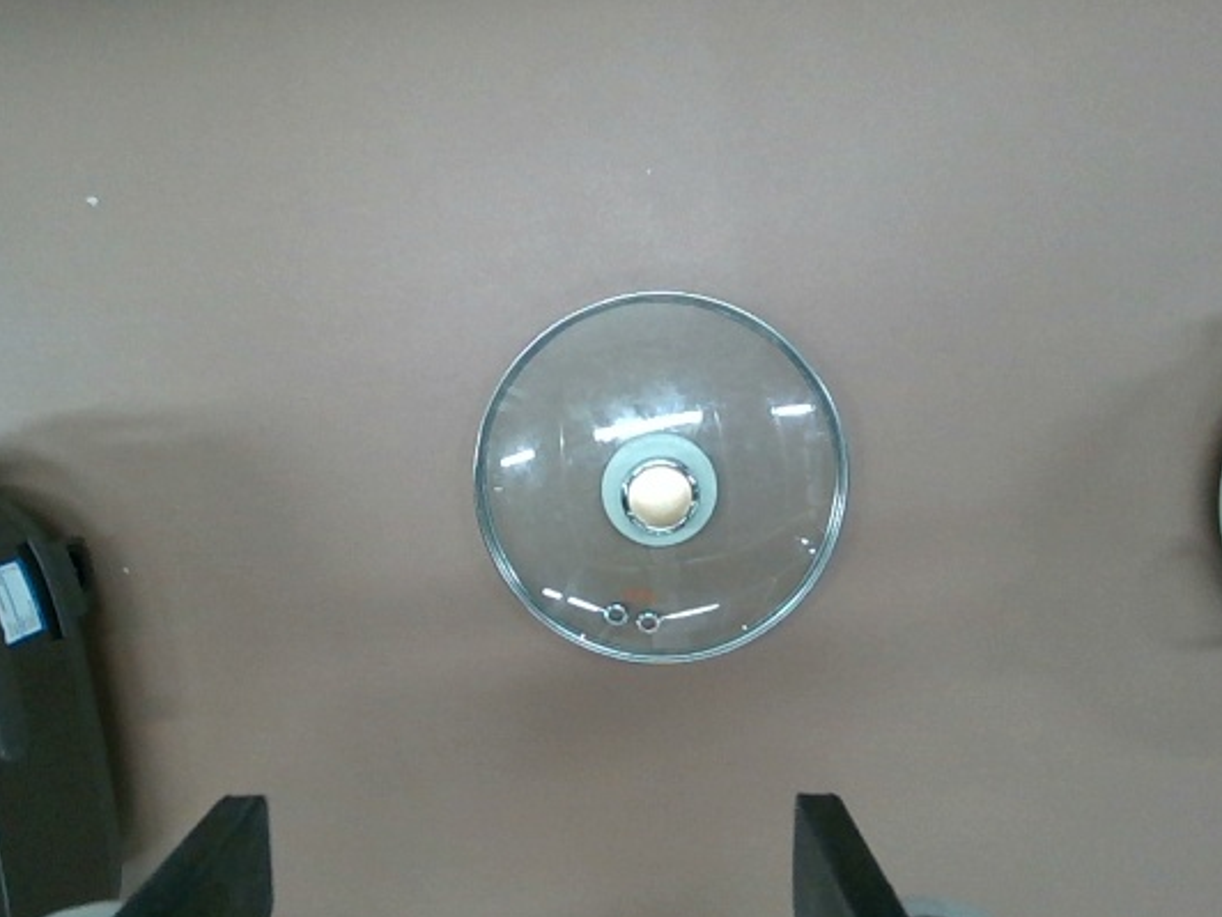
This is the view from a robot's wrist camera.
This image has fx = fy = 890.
Width-wise, the lid at pixel [662, 458] comes in at 23.8 cm.
The lid at pixel [662, 458] has a depth from the camera of 53.0 cm.
